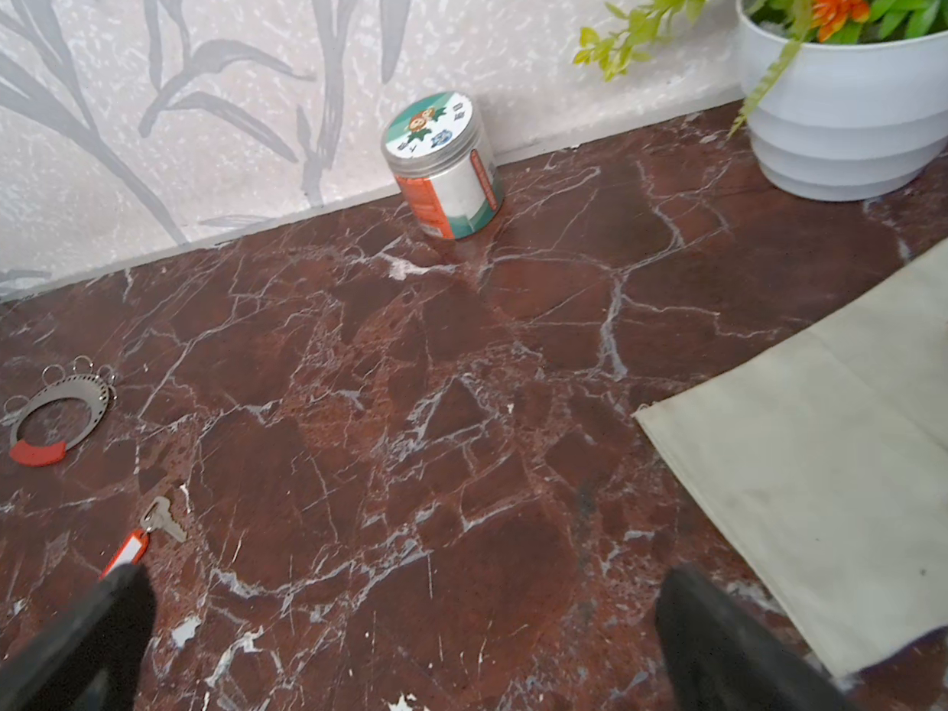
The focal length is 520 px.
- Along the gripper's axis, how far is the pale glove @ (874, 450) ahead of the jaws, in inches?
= 4.8
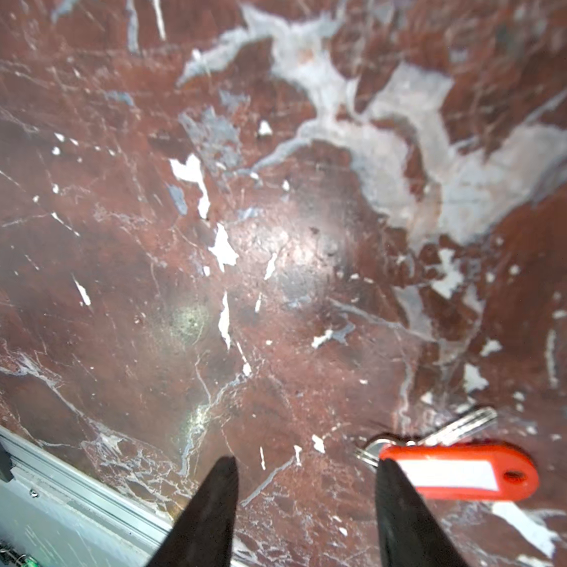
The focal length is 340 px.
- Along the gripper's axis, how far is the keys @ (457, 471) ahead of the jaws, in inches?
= 0.4
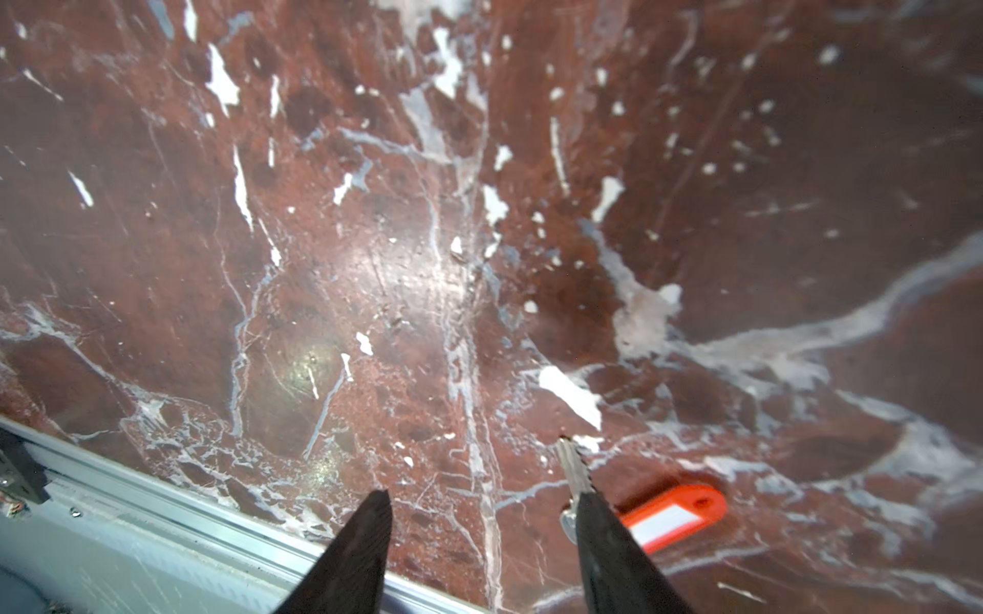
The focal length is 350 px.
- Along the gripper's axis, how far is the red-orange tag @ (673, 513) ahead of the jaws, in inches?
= 0.5
